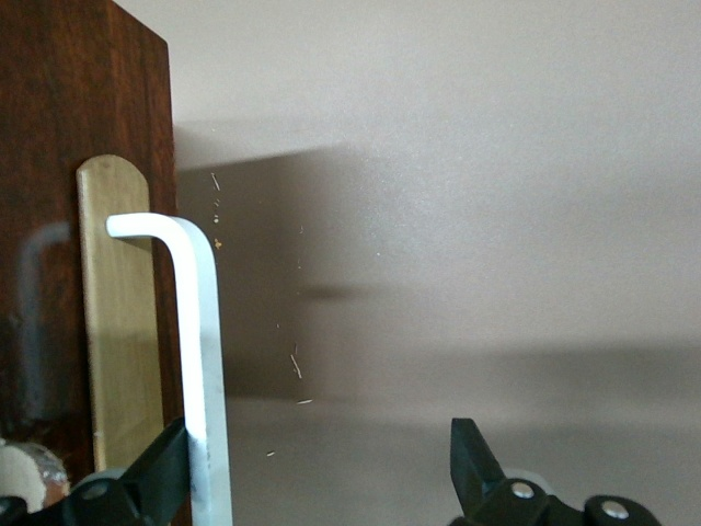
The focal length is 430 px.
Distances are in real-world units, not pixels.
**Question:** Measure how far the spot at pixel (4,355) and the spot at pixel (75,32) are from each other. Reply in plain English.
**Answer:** Just about 11.0 cm.

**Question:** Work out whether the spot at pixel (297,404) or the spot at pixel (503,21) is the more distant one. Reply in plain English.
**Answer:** That would be the spot at pixel (297,404).

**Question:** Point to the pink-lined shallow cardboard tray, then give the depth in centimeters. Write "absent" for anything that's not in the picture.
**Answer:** absent

